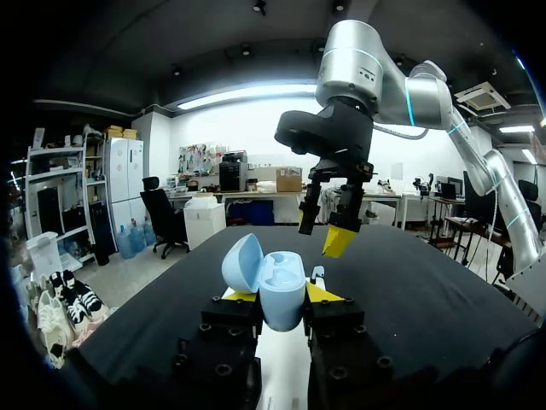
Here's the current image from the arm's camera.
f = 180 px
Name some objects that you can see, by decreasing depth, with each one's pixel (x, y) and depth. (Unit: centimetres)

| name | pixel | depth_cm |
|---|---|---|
| cardboard box | [288, 179] | 243.1 |
| white cabinet | [200, 225] | 207.5 |
| black office chair | [168, 225] | 203.4 |

